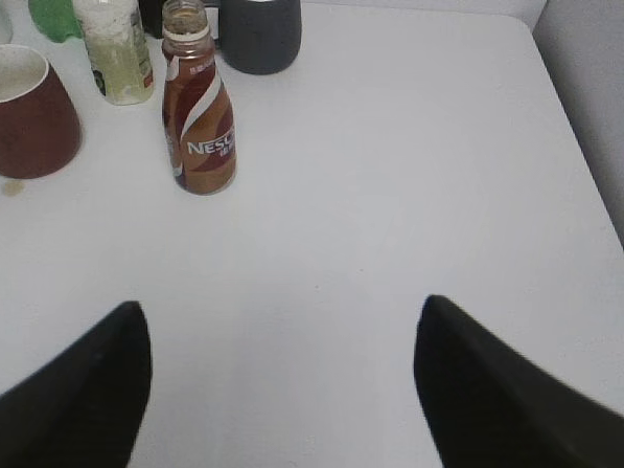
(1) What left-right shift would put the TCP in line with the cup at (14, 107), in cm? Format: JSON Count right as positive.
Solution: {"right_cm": -20}
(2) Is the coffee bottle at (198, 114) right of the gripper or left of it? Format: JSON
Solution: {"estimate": "left"}
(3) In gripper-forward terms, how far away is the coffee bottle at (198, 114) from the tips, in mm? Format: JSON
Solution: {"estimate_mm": 282}
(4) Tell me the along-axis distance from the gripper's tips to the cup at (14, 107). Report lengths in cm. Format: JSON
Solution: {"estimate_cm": 30}
